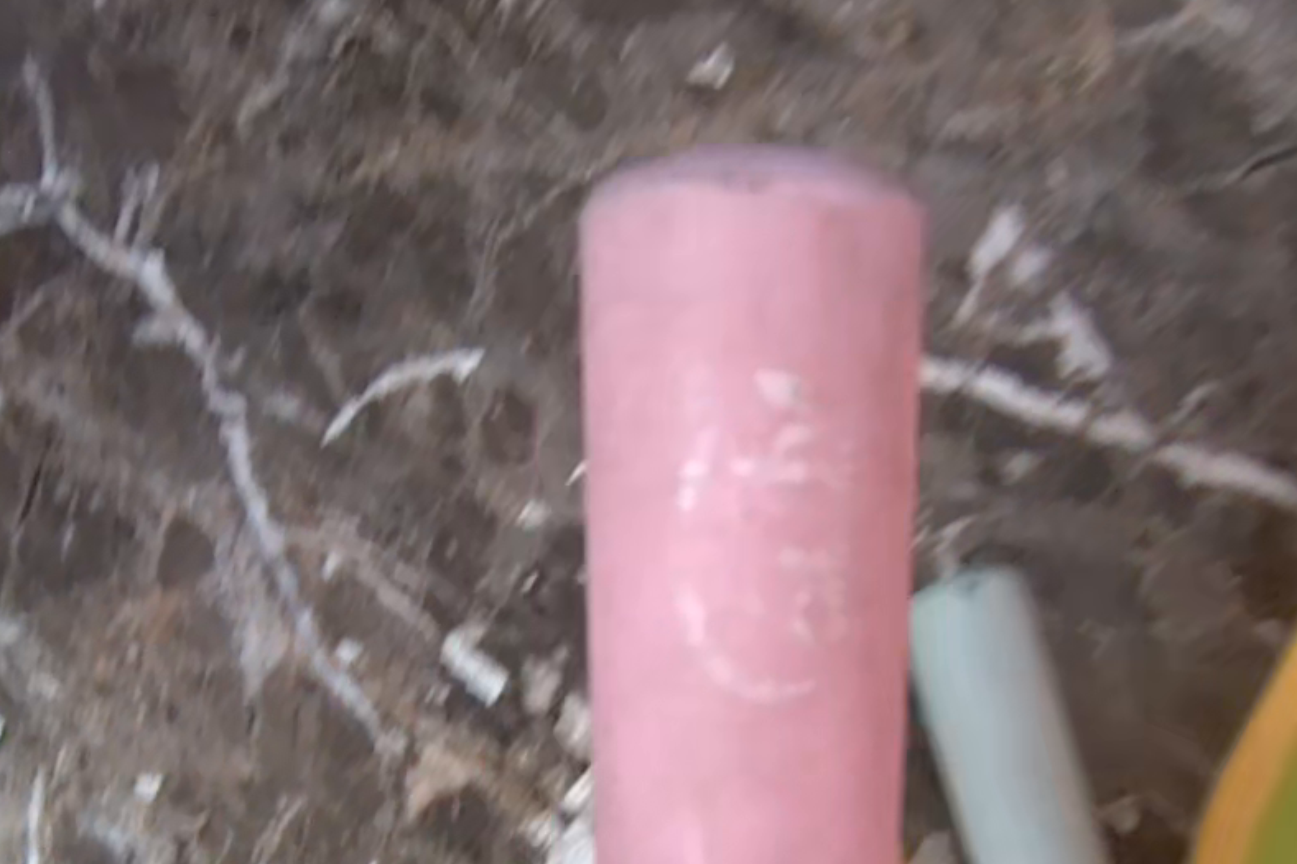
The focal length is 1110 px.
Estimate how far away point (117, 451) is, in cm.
27.8
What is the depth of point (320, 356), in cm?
27.5
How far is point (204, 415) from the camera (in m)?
0.276
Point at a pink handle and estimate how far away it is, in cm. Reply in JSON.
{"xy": [749, 259], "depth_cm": 5.9}
